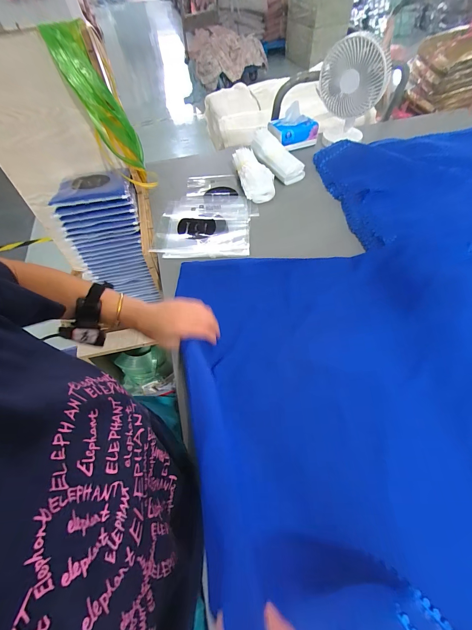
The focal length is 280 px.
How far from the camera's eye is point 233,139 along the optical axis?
1124 mm

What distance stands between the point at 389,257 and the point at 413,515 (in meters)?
0.448

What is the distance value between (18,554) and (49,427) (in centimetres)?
7.1

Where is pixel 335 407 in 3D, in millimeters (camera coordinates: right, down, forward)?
(175, 163, 501)

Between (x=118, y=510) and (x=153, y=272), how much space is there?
572 millimetres

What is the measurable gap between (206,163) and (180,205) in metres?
0.241

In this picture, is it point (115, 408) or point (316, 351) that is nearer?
point (115, 408)

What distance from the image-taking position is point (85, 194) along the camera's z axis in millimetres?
654

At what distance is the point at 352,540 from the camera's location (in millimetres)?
415

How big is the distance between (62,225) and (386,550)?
0.879 metres

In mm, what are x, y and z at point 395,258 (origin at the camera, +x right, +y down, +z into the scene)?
(324, -116, 577)

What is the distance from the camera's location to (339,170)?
793 mm

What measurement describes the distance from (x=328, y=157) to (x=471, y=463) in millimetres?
809

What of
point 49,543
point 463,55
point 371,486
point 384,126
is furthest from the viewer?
point 463,55

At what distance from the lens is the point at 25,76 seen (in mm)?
568

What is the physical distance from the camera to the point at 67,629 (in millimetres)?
168

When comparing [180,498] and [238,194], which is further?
[238,194]

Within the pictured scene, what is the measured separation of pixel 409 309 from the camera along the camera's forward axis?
0.515m

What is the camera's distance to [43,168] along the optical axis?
0.700 m

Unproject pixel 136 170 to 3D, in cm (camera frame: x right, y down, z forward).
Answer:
(-26.8, -38.9, 76.5)

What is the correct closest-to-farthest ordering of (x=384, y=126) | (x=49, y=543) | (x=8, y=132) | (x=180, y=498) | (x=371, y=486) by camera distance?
(x=49, y=543)
(x=180, y=498)
(x=371, y=486)
(x=8, y=132)
(x=384, y=126)

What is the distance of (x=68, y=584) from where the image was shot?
17.6cm

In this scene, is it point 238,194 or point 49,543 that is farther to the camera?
point 238,194
